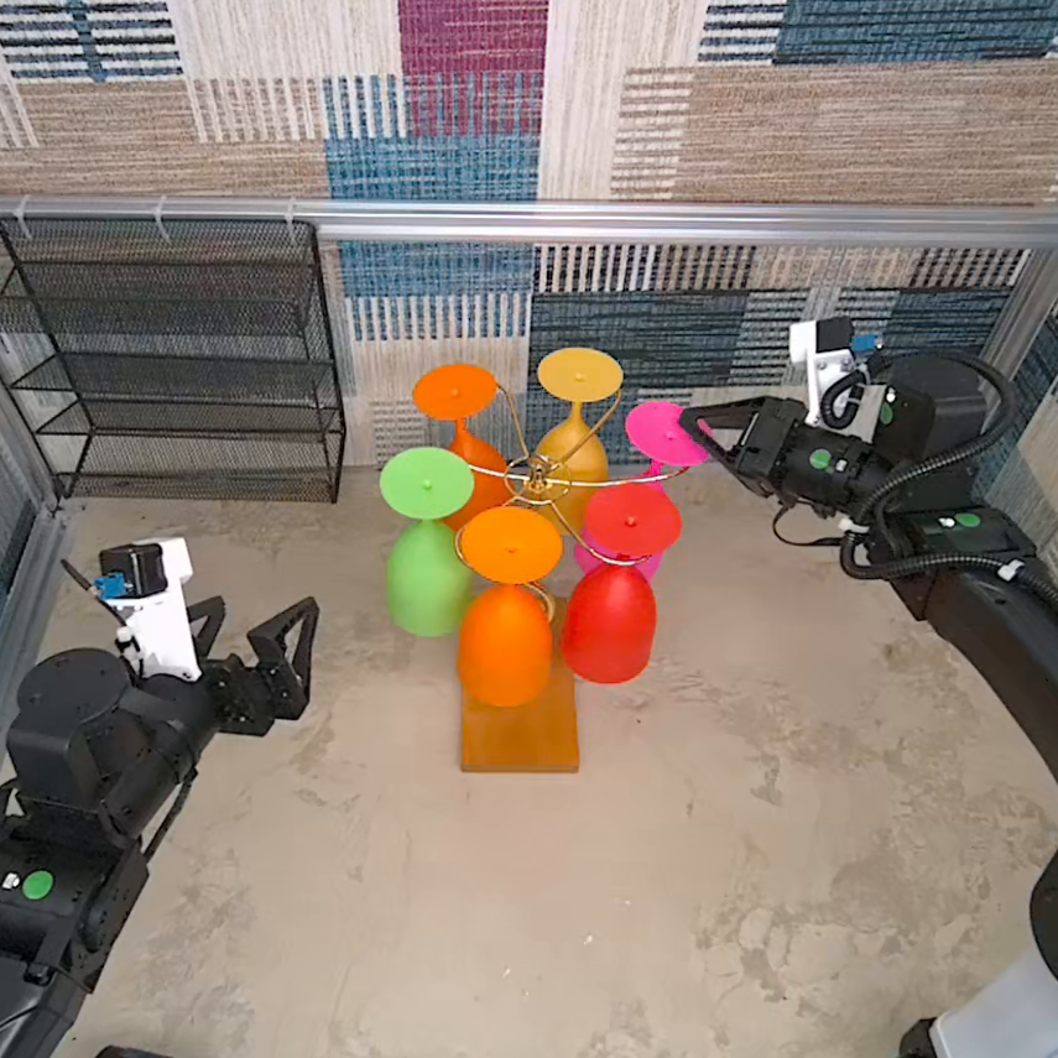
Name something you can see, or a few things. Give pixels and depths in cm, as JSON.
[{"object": "yellow wine glass", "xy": [576, 465], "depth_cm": 89.9}, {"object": "green wine glass", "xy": [426, 486], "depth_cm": 75.2}, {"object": "orange wooden rack base", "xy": [542, 736], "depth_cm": 97.0}, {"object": "black mesh shelf", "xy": [147, 359], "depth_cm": 112.6}]
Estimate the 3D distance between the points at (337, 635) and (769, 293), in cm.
63.7
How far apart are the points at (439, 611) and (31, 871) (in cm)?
40.5
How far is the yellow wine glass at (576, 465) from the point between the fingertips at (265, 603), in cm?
34.6
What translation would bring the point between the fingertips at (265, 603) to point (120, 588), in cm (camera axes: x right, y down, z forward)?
-6.2, -1.4, -12.6
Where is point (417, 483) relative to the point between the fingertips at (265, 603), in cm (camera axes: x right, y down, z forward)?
11.1, -9.4, 5.4
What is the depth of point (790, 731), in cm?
99.6
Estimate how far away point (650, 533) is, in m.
0.715
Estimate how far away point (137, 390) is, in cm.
116.1
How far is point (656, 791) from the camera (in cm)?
95.1
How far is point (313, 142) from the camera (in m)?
0.925
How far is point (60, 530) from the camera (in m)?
1.215
